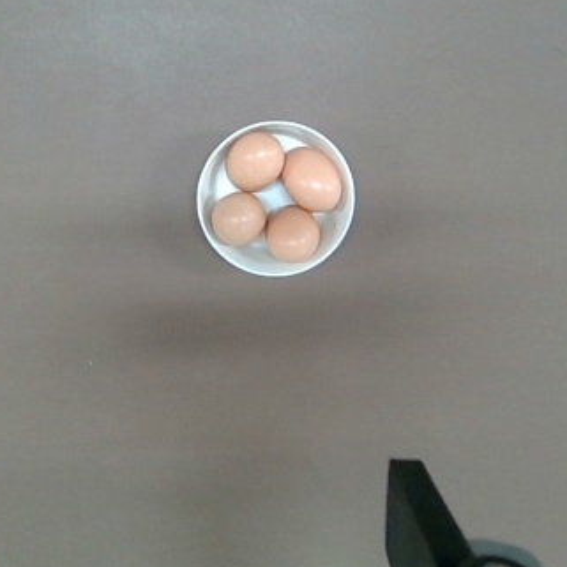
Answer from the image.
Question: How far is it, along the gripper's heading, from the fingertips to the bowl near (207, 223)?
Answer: around 367 mm

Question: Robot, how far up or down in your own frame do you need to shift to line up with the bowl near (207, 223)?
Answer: 18 mm up

